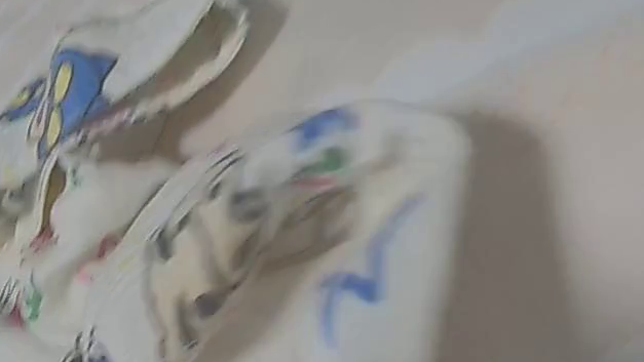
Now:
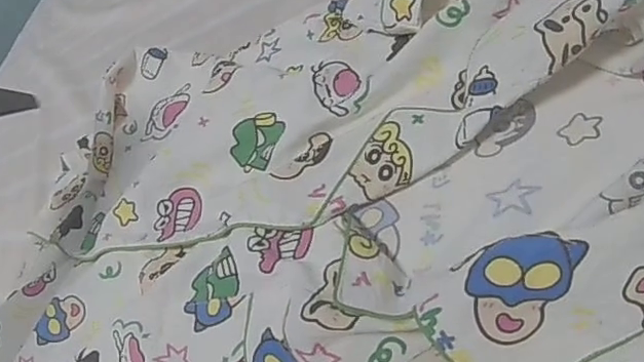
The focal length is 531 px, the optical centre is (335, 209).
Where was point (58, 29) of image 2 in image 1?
out of view
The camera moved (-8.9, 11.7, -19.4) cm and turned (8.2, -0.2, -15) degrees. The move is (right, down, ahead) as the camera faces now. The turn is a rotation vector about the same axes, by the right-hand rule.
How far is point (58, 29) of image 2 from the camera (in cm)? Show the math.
In image 1: out of view, so can't triangulate
Depth ≈ 94.3 cm
